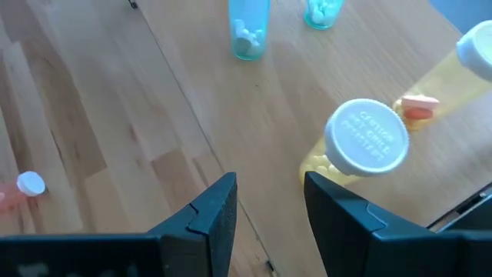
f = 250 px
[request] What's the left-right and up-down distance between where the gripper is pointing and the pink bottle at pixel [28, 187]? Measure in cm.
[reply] Move 24.0 cm to the left and 8.0 cm down to align with the pink bottle at pixel [28, 187].
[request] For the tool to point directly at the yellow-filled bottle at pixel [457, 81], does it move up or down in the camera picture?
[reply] Nudge it up.
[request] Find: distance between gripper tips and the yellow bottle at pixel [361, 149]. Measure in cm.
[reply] About 4.2 cm.
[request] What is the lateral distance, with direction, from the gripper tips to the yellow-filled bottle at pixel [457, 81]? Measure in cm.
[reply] My estimate is 8.2 cm to the right.
